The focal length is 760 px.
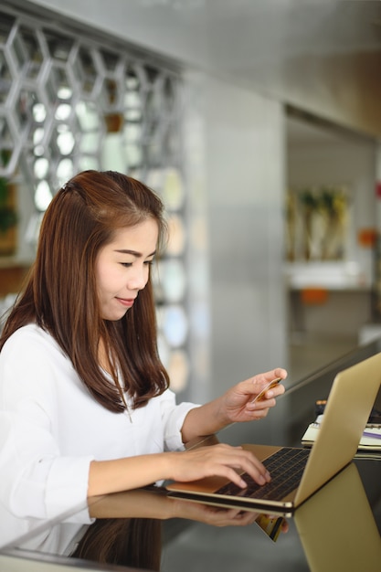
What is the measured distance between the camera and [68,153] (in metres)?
3.65

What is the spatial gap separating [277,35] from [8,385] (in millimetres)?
4133

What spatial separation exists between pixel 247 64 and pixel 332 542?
4322 mm

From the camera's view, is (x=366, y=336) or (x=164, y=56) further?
(x=366, y=336)

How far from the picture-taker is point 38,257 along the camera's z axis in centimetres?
153

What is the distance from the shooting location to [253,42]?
4.91 m

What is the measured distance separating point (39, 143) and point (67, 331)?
6.98ft

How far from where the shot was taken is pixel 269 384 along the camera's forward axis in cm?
149

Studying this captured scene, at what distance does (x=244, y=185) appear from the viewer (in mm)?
5160

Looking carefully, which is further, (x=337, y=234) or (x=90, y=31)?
(x=337, y=234)

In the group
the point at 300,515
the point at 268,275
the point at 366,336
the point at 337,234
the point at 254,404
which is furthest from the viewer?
the point at 337,234

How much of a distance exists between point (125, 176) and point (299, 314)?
9576 millimetres

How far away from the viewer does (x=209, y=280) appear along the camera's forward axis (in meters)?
4.74

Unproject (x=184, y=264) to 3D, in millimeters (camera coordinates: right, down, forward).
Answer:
(-39, -133, 4707)

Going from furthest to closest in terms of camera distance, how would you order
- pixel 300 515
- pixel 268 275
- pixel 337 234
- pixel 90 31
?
pixel 337 234
pixel 268 275
pixel 90 31
pixel 300 515

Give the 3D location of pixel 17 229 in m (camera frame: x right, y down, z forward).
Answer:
(-1.11, -0.36, 4.89)

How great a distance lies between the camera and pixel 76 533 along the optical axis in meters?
1.07

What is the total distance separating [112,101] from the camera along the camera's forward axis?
4082mm

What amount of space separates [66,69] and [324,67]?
2677mm

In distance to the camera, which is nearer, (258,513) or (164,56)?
(258,513)

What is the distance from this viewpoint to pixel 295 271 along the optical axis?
1137 centimetres

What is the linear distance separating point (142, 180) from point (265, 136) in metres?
1.46

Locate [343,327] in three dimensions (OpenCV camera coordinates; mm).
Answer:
(2130, 580, 10641)
